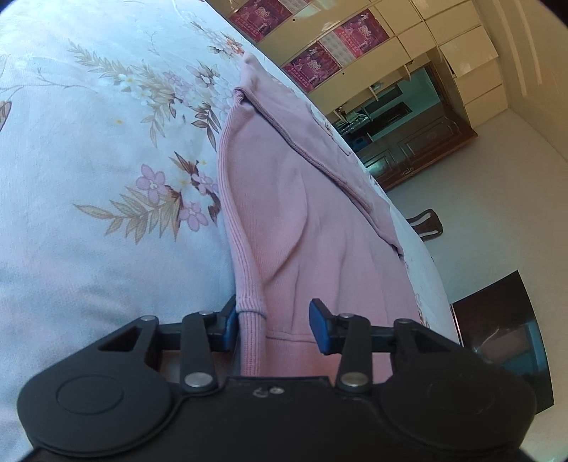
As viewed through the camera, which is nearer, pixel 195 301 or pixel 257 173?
pixel 195 301

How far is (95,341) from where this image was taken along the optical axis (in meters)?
0.074

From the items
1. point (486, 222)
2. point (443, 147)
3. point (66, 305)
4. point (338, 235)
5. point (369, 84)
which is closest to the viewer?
point (66, 305)

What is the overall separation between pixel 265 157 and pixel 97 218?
19.3cm

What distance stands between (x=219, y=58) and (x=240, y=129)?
0.162m

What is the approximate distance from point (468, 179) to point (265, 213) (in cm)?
301.4

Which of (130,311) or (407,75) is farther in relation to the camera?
(407,75)

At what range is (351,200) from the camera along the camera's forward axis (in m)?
0.434

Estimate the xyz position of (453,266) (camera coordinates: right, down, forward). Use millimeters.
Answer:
(1657, 227, 2103)

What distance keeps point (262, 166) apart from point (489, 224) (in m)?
2.685

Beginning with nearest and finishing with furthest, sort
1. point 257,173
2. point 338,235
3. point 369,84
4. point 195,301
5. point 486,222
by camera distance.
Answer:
point 195,301
point 257,173
point 338,235
point 486,222
point 369,84

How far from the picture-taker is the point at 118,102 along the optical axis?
12.6 centimetres

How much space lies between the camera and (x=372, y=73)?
215.5 cm

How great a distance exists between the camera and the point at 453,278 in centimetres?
206.4

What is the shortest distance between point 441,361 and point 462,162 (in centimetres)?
326.1

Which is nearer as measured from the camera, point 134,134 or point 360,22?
point 134,134

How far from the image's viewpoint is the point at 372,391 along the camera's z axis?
57mm

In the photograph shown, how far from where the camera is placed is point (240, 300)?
4.80 inches

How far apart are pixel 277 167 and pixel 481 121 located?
361.8 centimetres

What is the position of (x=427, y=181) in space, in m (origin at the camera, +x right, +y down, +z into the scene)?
(1.746, -0.703, 2.675)

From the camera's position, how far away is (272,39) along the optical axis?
1.924m

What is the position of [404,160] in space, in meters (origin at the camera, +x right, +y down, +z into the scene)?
(1.595, -1.037, 2.967)

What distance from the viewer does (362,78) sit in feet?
7.263
